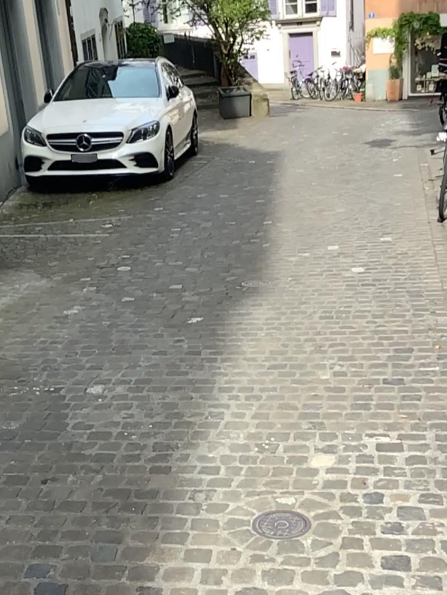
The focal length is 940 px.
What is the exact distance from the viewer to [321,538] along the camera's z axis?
2.86m

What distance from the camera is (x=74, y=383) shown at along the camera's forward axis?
4268 millimetres

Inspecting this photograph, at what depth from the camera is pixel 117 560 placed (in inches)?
110

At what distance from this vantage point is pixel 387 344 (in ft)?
14.8

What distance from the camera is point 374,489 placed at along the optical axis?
315cm

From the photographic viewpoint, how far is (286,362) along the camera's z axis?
14.4ft

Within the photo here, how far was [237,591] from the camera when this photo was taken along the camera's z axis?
2608 mm

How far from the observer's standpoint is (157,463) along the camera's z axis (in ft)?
11.3

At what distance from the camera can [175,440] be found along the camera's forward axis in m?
3.61
